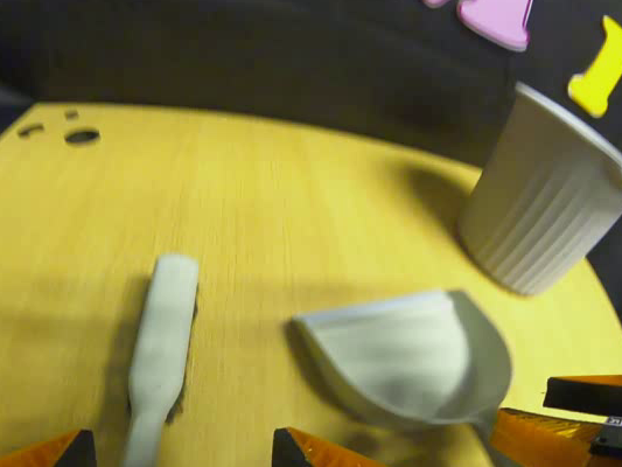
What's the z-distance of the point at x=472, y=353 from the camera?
13.6 in
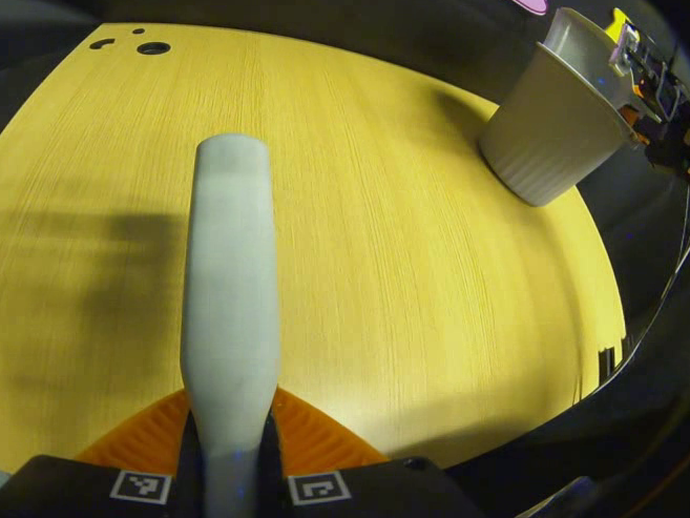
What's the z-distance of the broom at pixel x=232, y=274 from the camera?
4.4 in
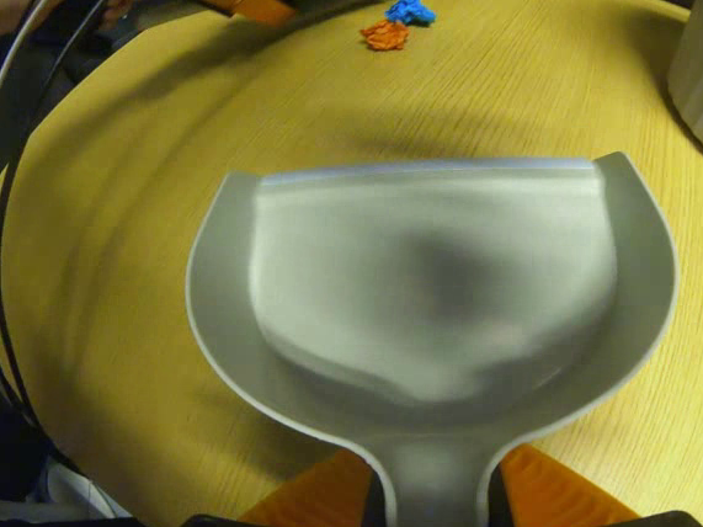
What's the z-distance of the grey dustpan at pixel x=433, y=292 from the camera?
6.4 in
